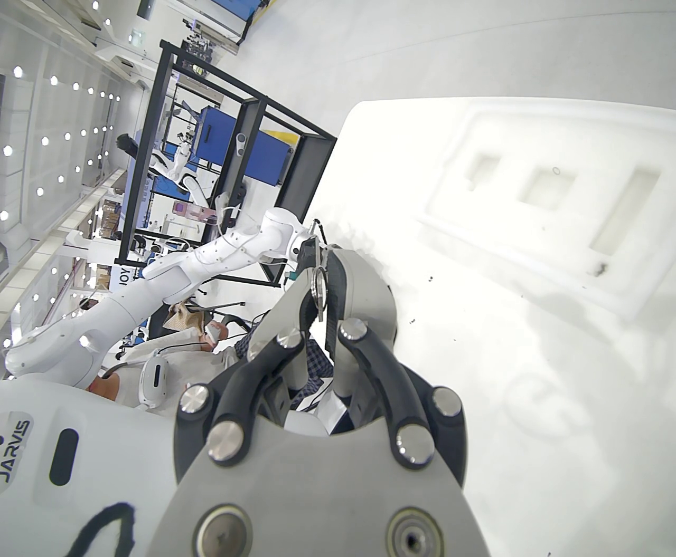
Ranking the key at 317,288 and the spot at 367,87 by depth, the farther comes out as the spot at 367,87.
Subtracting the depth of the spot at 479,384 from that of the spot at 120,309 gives sixteen centimetres.
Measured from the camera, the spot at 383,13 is one hundred sixty-six centimetres away.
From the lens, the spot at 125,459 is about thirty-one centimetres away.
